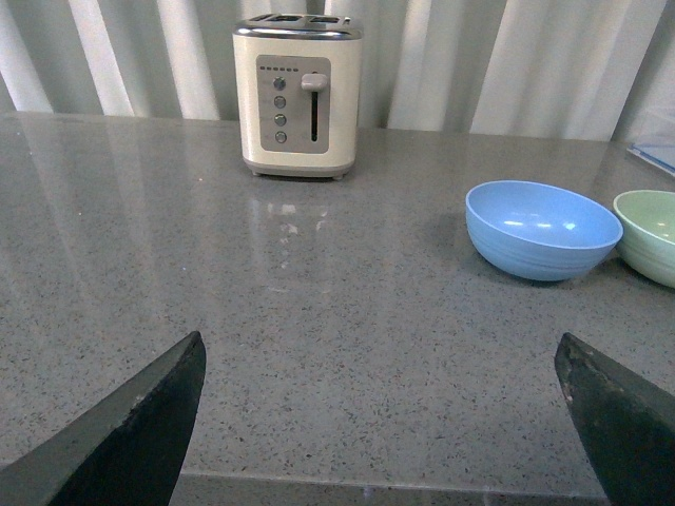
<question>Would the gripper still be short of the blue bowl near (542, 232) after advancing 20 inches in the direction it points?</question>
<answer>No</answer>
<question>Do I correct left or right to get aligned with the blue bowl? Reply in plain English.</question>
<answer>Horizontally, the blue bowl is offset from the gripper to the right.</answer>
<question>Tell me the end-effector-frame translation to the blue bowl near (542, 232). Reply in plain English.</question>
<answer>The hand-frame displacement from the fingertips to the blue bowl near (542, 232) is 7.9 inches to the right, 4.8 inches down and 12.1 inches forward.</answer>
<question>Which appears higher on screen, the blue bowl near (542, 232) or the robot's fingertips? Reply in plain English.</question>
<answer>In the camera image, the blue bowl near (542, 232) appears higher than the robot's fingertips.</answer>
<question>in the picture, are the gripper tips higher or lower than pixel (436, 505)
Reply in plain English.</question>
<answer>In the picture, the gripper tips appear higher than pixel (436, 505).</answer>
